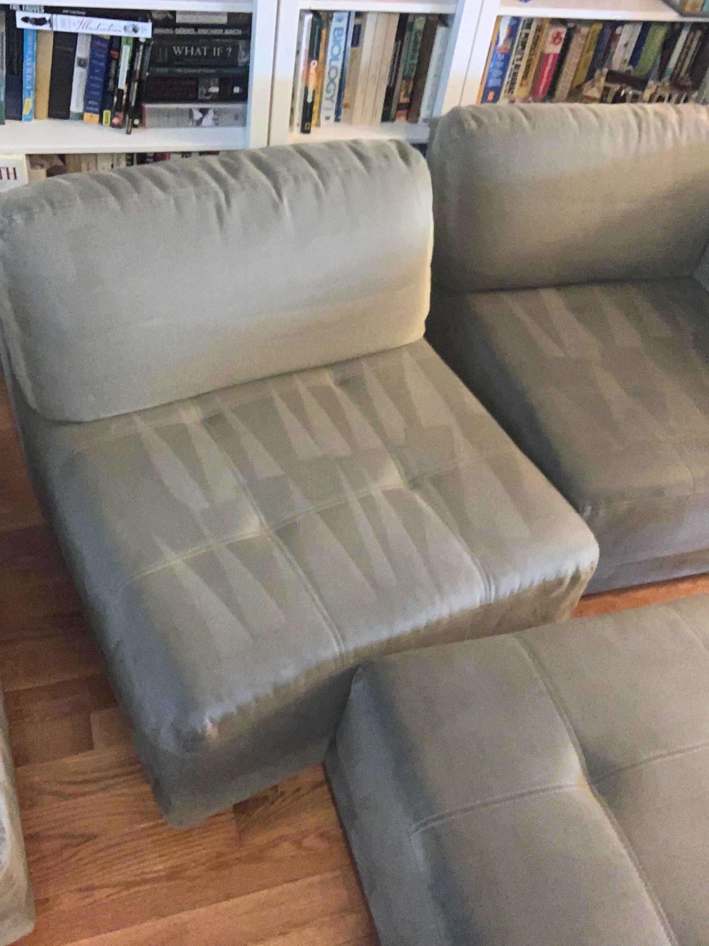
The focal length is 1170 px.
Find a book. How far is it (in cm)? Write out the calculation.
Pixel: (311, 74)
Opposite edges: (304, 133), (318, 13)
Size in pixels = √((318 - 304)² + (133 - 13)²) = 121 px
Actual size ≈ 25.2 cm
Depth = focal length × actual size / size in pixels = 1170 × 25.2 / 121 = 243.7 cm
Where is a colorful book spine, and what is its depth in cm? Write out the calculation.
Pixel: (334, 66)
Opposite edges: (326, 124), (340, 11)
Size in pixels = √((340 - 326)² + (124 - 11)²) = 114 px
Actual size ≈ 23.8 cm
Depth = focal length × actual size / size in pixels = 1170 × 23.8 / 114 = 244.3 cm
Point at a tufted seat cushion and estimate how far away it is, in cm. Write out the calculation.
Pixel: (295, 554)
Opposite edges: (92, 620), (541, 478)
Size in pixels = √((541 - 92)² + (620 - 478)²) = 471 px
Actual size ≈ 75.2 cm
Depth = focal length × actual size / size in pixels = 1170 × 75.2 / 471 = 186.8 cm
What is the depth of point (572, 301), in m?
2.35
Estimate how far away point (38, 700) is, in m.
2.02
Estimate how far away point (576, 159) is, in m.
2.23
